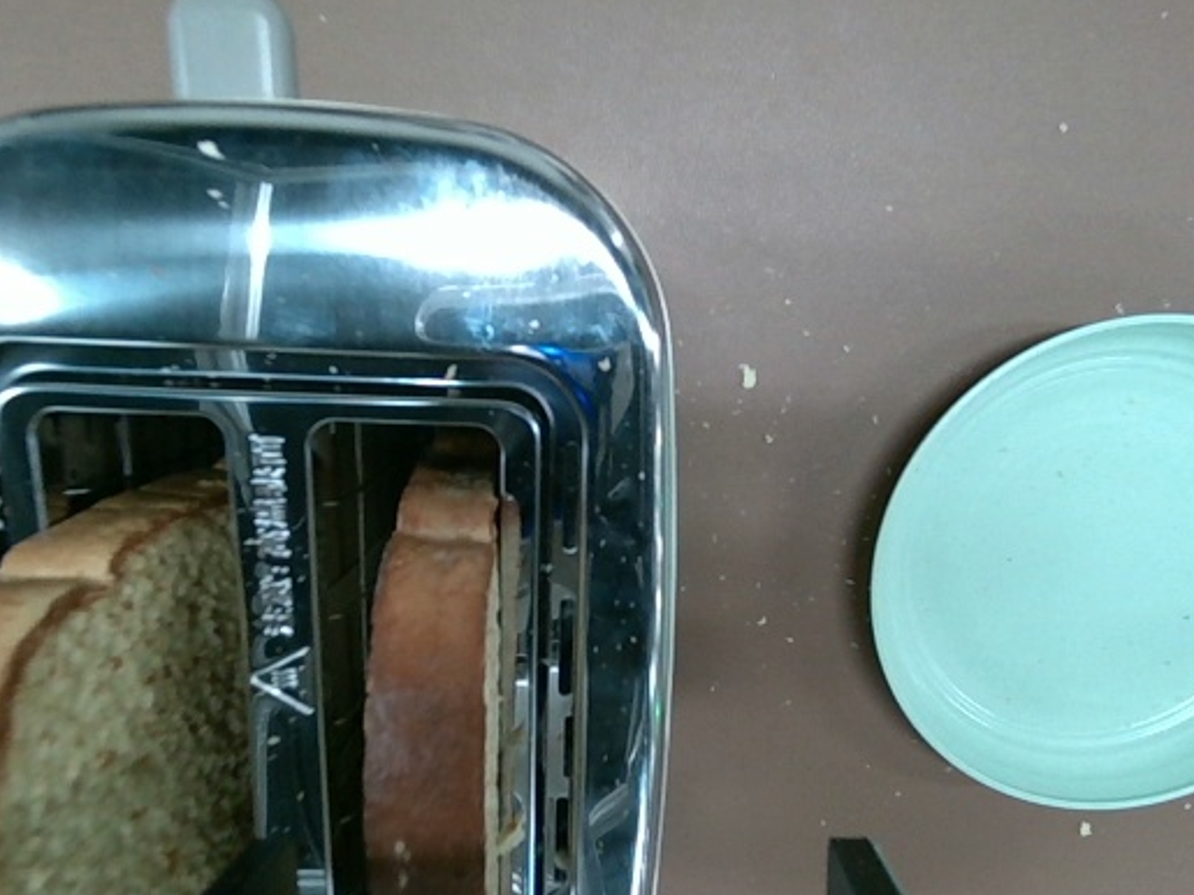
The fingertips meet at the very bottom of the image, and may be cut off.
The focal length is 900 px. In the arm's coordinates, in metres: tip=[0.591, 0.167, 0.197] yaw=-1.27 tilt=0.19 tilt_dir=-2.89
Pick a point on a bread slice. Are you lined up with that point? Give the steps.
Bread slice: at (432, 768)
Spot straight below the gripper: (572, 792)
Offset right in the image ~ -0.018 m
Offset up in the image ~ 0.031 m
Image right, in the arm's axes = (cos(yaw), sin(yaw)) = (cos(-1.27), sin(-1.27)) = (0.296, -0.955)
Image up, in the arm's axes = (-sin(yaw), cos(yaw)) = (0.955, 0.296)
Move = offset right * image right + offset up * image up = -0.018 * (0.296, -0.955) + 0.031 * (0.955, 0.296) = (0.024, 0.026) m
Target = tip + move = (0.591, 0.167) + (0.024, 0.026) = (0.615, 0.193) m
Distance to move = sqrt(0.024**2 + 0.026**2) = 0.035 m
Lined up (within 0.02 m)? 0.035 >= 0.02, so no
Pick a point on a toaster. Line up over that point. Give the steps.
Toaster: at (281, 288)
Spot straight below the gripper: (572, 792)
Offset right in the image ~ -0.048 m
Offset up in the image ~ 0.101 m
Image right, in the arm's axes = (cos(yaw), sin(yaw)) = (cos(-1.27), sin(-1.27)) = (0.296, -0.955)
Image up, in the arm's axes = (-sin(yaw), cos(yaw)) = (0.955, 0.296)
Move = offset right * image right + offset up * image up = -0.048 * (0.296, -0.955) + 0.101 * (0.955, 0.296) = (0.082, 0.076) m
Target = tip + move = (0.591, 0.167) + (0.082, 0.076) = (0.673, 0.243) m
Distance to move = sqrt(0.082**2 + 0.076**2) = 0.112 m
Lined up before moving (within 0.02 m)? 0.112 >= 0.02, so no
